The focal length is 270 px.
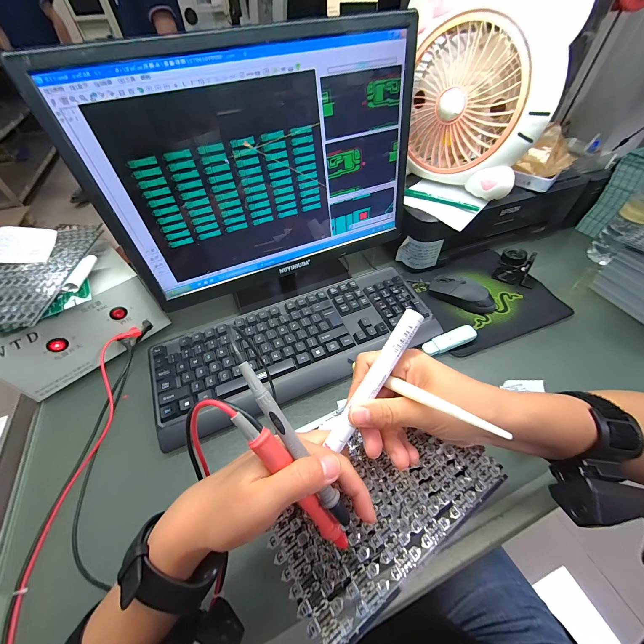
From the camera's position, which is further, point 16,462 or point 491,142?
point 491,142

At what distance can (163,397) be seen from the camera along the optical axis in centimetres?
36.6

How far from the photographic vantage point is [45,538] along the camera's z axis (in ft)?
0.968

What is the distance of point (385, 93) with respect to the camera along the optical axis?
375 mm

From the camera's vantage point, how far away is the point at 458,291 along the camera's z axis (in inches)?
18.72

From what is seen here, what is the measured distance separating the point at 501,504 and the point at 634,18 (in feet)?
5.858

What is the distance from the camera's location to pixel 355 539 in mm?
211

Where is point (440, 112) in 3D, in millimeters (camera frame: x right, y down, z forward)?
(189, -333, 435)

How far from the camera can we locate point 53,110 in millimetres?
265

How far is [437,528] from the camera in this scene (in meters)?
0.215

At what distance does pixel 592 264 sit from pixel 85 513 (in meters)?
0.932

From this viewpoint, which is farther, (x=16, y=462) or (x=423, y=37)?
(x=423, y=37)

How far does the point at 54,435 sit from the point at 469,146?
76.2cm

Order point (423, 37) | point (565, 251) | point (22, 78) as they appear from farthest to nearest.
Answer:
point (565, 251) → point (423, 37) → point (22, 78)

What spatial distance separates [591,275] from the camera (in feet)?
1.857

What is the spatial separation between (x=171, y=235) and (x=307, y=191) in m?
0.202

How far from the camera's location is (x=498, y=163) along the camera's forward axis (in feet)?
1.441

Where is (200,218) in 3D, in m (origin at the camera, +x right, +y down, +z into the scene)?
(-0.167, -0.142, 0.375)

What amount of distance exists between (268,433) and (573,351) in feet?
2.020

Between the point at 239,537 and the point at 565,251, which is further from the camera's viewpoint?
the point at 565,251

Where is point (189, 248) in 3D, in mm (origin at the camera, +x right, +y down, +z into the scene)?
(-300, -167, 619)

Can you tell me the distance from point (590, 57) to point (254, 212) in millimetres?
784

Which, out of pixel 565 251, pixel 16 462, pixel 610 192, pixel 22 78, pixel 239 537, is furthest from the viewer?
pixel 565 251
